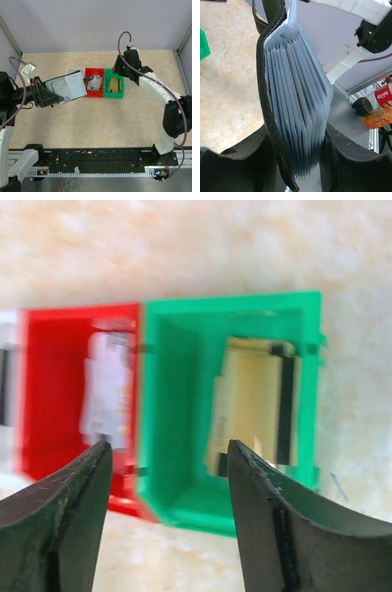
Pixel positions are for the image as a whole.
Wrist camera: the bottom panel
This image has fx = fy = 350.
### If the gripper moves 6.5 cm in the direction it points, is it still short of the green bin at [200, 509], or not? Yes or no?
no

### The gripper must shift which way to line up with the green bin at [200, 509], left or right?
right

